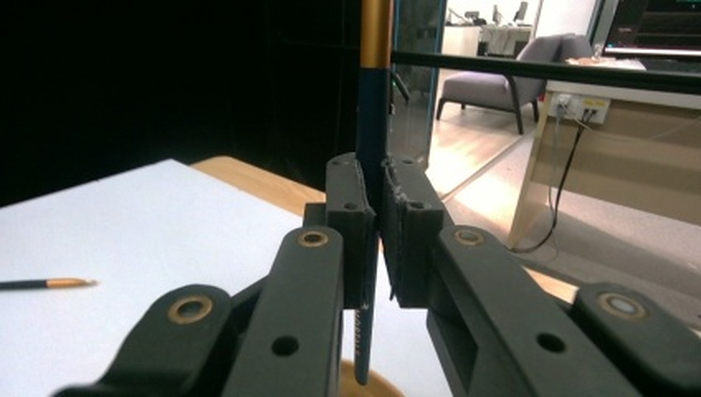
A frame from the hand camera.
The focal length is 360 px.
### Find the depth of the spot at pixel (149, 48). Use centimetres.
111.7 centimetres

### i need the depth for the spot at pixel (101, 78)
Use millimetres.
1028 millimetres

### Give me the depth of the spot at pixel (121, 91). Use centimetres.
107.9 centimetres

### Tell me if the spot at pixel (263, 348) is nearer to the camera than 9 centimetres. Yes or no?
yes

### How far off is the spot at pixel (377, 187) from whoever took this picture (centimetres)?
10.7 centimetres

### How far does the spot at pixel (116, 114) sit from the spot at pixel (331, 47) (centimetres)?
72.6 centimetres

